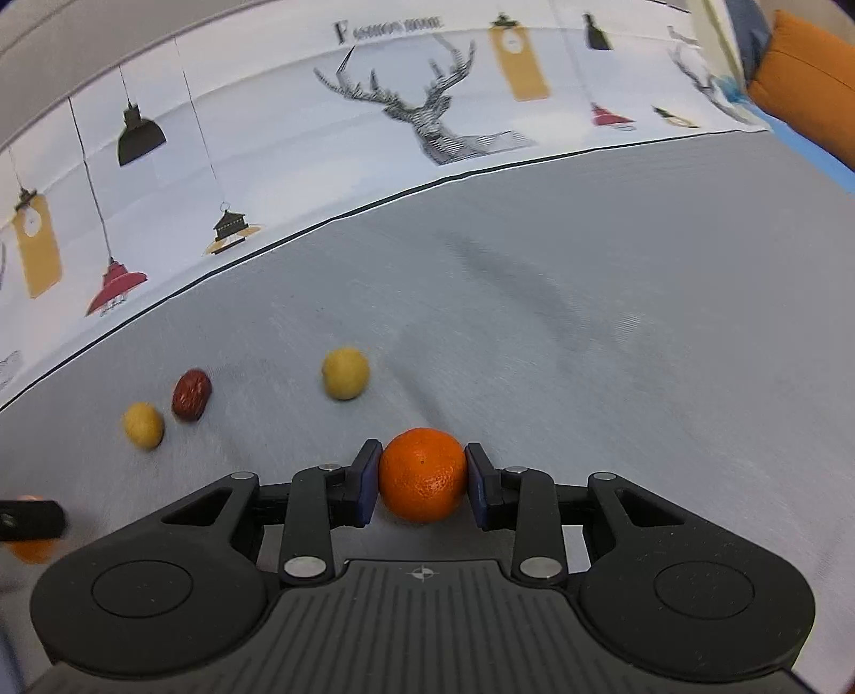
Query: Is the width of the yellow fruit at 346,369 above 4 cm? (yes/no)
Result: no
